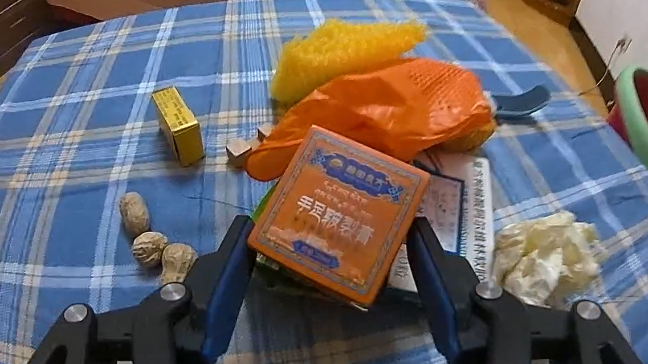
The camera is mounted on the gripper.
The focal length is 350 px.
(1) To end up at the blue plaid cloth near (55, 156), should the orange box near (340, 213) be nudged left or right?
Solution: Left
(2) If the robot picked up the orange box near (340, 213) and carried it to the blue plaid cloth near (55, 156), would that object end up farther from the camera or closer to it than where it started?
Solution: Farther
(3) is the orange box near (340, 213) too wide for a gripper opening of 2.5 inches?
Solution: No
